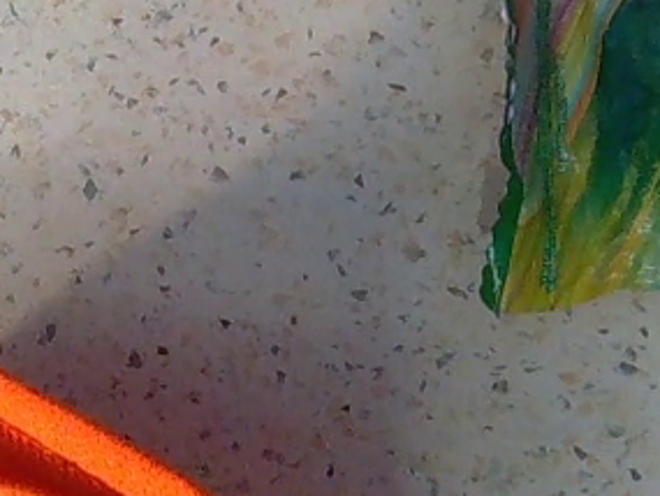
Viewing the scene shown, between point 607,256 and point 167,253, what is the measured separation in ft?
0.27

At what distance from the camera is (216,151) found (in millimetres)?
179

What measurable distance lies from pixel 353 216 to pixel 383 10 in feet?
0.13

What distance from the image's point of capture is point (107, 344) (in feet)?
0.60

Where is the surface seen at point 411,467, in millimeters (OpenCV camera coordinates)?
(15, 41, 174)

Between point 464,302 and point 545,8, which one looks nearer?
point 545,8

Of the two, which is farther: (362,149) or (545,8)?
(362,149)

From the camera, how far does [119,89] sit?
7.18 inches

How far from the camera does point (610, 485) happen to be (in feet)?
0.55

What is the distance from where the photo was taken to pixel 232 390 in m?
0.18

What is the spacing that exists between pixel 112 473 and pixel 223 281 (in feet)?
0.16

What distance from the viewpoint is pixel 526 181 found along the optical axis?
152 mm

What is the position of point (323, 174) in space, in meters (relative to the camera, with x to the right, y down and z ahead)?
(-0.002, -0.014, 0.175)

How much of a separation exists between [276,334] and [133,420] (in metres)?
0.04

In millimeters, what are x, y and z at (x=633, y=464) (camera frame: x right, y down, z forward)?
(53, 38, 167)

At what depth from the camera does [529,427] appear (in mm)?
170

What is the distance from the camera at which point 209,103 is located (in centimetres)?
17.9

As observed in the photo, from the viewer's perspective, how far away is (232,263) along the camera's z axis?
0.588ft

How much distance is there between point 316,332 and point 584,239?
53 millimetres

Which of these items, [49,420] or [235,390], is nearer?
[49,420]

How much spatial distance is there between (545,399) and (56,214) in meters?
0.10
